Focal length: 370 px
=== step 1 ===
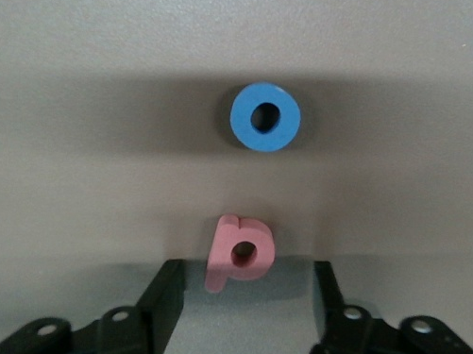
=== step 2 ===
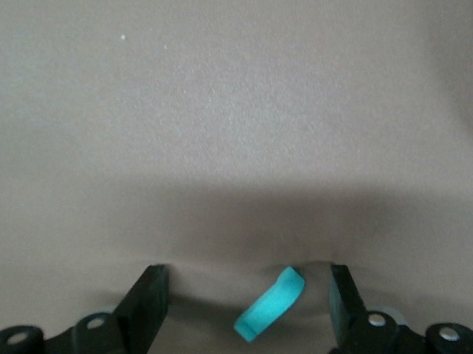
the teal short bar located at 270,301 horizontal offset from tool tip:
Right by 1cm.
